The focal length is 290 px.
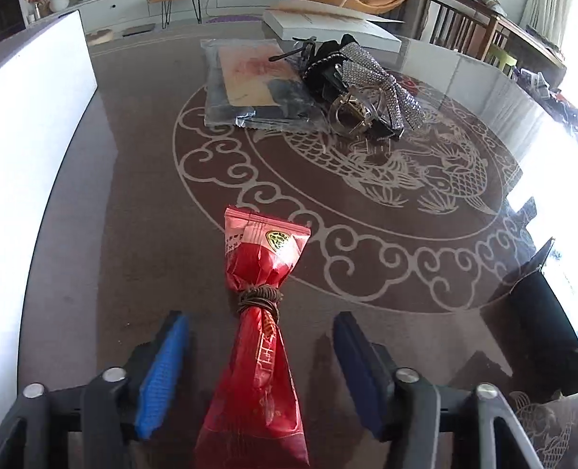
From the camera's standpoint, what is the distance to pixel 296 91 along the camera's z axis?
23.7 cm

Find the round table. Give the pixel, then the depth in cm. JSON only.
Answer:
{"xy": [360, 208], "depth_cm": 18.2}

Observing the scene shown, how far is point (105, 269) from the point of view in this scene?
0.446ft

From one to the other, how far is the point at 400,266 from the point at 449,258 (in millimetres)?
40

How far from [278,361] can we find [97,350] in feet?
0.302

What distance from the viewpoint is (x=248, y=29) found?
1.244 feet

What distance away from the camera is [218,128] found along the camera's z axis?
21.4 centimetres

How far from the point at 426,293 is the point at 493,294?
58 millimetres

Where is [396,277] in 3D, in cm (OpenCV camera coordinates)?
(6.1, 2.4, 15.6)

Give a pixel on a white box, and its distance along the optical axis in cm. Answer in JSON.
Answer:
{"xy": [327, 24], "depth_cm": 36.7}

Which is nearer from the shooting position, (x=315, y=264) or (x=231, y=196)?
(x=315, y=264)

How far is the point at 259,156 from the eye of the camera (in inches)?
7.80

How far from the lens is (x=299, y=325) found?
13.4cm

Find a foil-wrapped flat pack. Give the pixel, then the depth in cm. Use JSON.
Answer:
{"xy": [251, 84], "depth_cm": 23.7}

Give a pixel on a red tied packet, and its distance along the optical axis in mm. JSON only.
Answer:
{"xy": [260, 341], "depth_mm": 89}

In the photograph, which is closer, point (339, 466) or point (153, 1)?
point (339, 466)

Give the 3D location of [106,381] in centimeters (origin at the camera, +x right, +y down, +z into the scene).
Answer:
(-4.9, 4.0, 6.2)

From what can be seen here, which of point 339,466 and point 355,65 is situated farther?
point 355,65

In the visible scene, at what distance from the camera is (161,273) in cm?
14.0

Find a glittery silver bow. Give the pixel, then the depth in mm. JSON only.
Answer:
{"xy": [388, 81], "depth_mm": 197}

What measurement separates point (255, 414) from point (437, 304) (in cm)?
12.0

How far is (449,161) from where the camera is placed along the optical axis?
0.757 feet
